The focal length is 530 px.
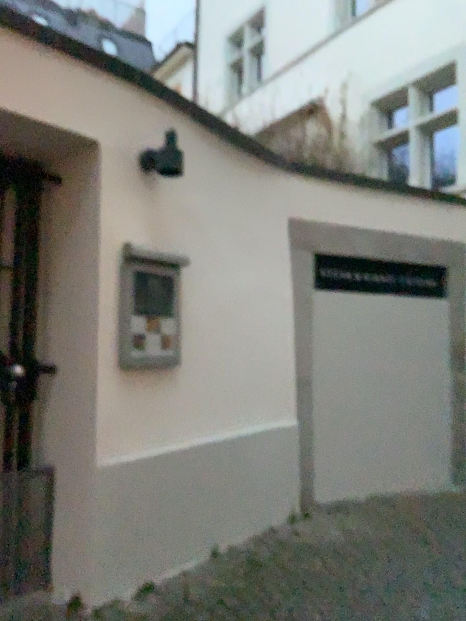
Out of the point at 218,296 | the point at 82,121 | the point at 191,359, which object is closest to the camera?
the point at 82,121

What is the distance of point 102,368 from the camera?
7.81ft

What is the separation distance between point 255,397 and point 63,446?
1252 mm

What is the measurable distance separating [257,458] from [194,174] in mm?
1762

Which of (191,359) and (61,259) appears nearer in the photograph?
(61,259)

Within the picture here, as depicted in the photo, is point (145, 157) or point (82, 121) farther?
point (145, 157)

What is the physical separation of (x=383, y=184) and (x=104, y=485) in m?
3.32

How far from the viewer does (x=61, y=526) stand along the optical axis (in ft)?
8.15

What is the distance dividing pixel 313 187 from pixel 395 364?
5.18 ft

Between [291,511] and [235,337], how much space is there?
129cm

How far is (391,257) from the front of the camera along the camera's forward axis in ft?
14.2

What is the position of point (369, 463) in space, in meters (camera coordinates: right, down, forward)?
(1.06, 1.24, 4.08)

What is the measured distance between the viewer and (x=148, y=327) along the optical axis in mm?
2541

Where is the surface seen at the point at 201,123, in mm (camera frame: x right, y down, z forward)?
(-179, -1054, 3074)

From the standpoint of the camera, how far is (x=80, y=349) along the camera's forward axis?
2.46 meters

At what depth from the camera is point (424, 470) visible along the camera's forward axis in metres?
4.33

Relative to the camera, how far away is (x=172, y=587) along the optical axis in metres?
2.53

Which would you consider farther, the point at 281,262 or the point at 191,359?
the point at 281,262

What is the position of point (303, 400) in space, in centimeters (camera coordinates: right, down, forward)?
(51, 69, 378)

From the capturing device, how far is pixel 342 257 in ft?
13.6

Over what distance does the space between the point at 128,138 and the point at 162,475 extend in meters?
1.67

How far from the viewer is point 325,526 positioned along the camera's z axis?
3.44 metres

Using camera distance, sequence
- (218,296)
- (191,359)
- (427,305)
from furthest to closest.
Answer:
(427,305), (218,296), (191,359)
